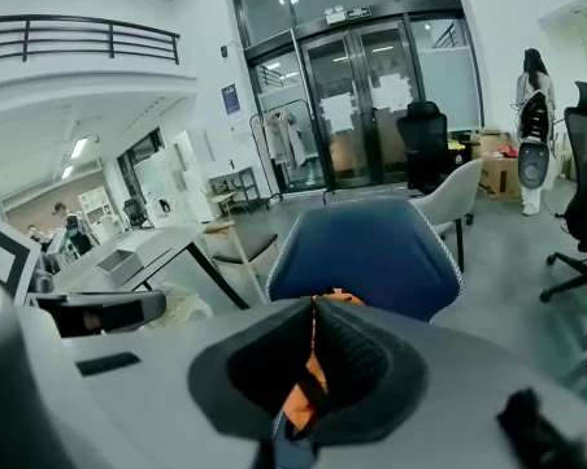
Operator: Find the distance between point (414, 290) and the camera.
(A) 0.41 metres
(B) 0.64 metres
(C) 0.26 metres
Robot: (A) 0.41 metres
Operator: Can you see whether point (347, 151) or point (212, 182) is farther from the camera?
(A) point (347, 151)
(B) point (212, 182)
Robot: (B) point (212, 182)
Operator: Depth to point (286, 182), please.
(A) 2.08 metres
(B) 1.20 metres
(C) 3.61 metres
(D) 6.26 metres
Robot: (C) 3.61 metres
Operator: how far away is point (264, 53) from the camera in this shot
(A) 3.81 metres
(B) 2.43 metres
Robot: (B) 2.43 metres
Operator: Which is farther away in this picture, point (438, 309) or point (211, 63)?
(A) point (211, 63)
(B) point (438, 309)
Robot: (A) point (211, 63)
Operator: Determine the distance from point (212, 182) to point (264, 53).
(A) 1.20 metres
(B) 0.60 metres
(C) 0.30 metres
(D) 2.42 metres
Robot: (D) 2.42 metres
